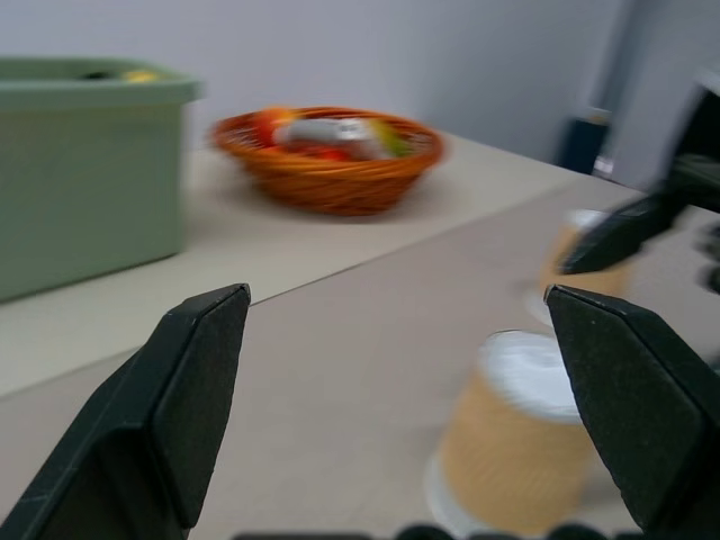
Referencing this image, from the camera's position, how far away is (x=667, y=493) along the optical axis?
2.57 inches

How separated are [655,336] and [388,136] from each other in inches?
20.80

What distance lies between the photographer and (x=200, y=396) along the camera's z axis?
0.236 feet

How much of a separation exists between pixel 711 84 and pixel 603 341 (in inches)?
7.37

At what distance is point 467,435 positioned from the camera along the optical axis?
192 mm

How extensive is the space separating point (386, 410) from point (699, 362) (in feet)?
0.663

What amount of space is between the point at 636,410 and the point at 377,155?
0.482 m

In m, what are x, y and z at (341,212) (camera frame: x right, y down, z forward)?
(-0.019, -0.065, 0.486)

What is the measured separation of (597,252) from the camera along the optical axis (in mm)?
207

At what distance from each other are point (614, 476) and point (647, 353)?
0.025 metres

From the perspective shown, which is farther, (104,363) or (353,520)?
(104,363)

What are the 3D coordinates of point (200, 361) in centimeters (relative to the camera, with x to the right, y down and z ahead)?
(-2.6, 1.5, 7.2)

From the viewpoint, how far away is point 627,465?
0.074 m

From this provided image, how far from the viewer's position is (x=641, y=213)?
0.206 metres

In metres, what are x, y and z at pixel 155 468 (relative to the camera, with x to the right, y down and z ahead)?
(-0.028, 0.027, 0.061)

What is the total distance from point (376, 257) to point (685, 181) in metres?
0.257

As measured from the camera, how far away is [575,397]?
0.303 ft

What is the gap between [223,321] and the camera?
8.6 cm

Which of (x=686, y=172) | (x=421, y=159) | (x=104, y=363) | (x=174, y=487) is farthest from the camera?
(x=421, y=159)

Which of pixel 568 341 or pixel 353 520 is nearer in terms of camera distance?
pixel 568 341

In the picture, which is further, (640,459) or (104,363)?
(104,363)

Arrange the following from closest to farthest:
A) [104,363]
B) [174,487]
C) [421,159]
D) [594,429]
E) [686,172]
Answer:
1. [174,487]
2. [594,429]
3. [686,172]
4. [104,363]
5. [421,159]

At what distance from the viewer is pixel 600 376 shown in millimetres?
83
